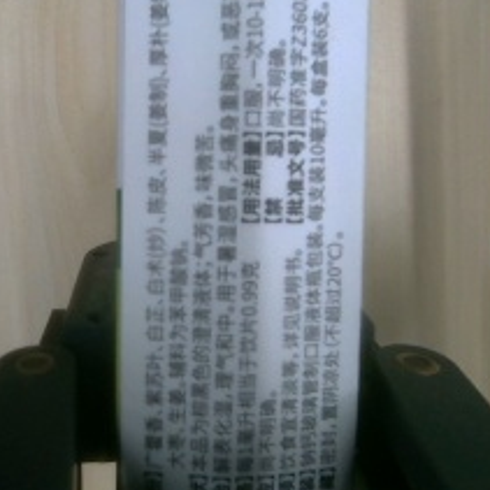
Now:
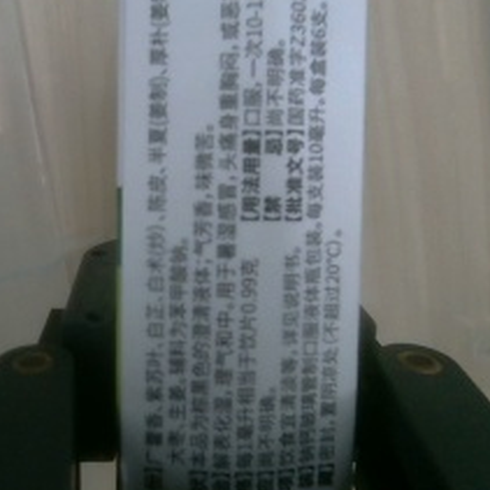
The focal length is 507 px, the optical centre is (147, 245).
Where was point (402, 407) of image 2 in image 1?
on the gripper
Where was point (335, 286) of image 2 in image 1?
moved
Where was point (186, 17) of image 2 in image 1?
moved
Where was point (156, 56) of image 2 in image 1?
moved
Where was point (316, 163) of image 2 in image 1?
moved
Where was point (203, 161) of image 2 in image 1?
moved
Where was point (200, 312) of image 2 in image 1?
moved
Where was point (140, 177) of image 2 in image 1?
moved
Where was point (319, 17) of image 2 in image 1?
moved
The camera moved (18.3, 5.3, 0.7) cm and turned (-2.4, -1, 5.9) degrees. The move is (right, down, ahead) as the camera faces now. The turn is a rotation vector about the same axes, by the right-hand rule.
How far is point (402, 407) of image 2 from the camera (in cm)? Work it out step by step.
Same point in image 1: it moves with the camera, so can't triangulate
Estimated depth ≈ 6.4 cm
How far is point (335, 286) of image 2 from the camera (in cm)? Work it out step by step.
Same point in image 1: it moved, so can't triangulate
Estimated depth ≈ 6.6 cm
